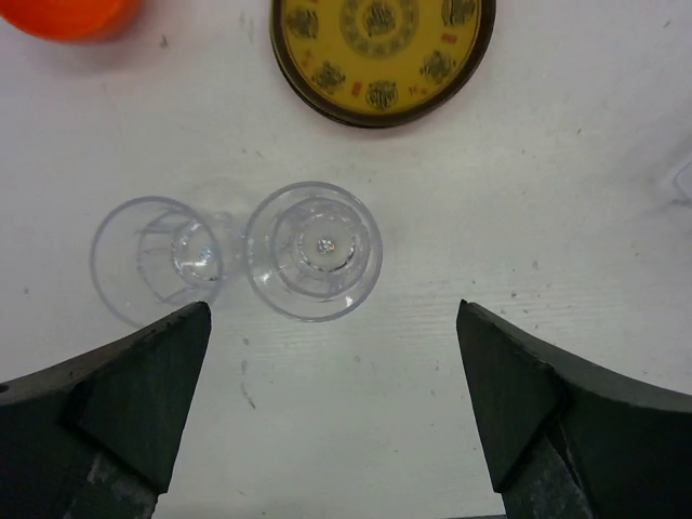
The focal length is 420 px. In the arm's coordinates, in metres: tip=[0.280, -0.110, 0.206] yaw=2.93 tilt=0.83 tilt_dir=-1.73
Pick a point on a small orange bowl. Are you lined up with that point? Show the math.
Small orange bowl: pixel (63, 21)
Going straight down, the gripper lands at: (352, 289)
Error right in the picture ≈ -0.204 m
Error up in the picture ≈ 0.191 m
Picture right, in the arm's axes = (cos(yaw), sin(yaw)) = (cos(2.93), sin(2.93)) = (-0.978, 0.210)
Picture up, in the arm's axes = (-sin(yaw), cos(yaw)) = (-0.210, -0.978)
Move = error right × picture right + error up × picture up = -0.204 × (-0.978, 0.210) + 0.191 × (-0.210, -0.978) = (0.159, -0.230) m
Goal = tip + move = (0.280, -0.110) + (0.159, -0.230) = (0.439, -0.340) m
Length of the move = √(0.159² + (-0.230)²) = 0.280 m
Lined up (within 0.02 m)? 0.280 ≥ 0.02, so no
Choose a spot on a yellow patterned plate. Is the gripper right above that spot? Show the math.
Yellow patterned plate: pixel (373, 64)
Going straight down, the gripper lands at: (352, 289)
Error right in the picture ≈ 0.016 m
Error up in the picture ≈ 0.164 m
Picture right, in the arm's axes = (cos(yaw), sin(yaw)) = (cos(2.93), sin(2.93)) = (-0.978, 0.210)
Picture up, in the arm's axes = (-sin(yaw), cos(yaw)) = (-0.210, -0.978)
Move = error right × picture right + error up × picture up = 0.016 × (-0.978, 0.210) + 0.164 × (-0.210, -0.978) = (-0.050, -0.157) m
Goal = tip + move = (0.280, -0.110) + (-0.050, -0.157) = (0.230, -0.267) m
Length of the move = √((-0.050)² + (-0.157)²) = 0.165 m
Lined up (within 0.02 m)? 0.165 ≥ 0.02, so no
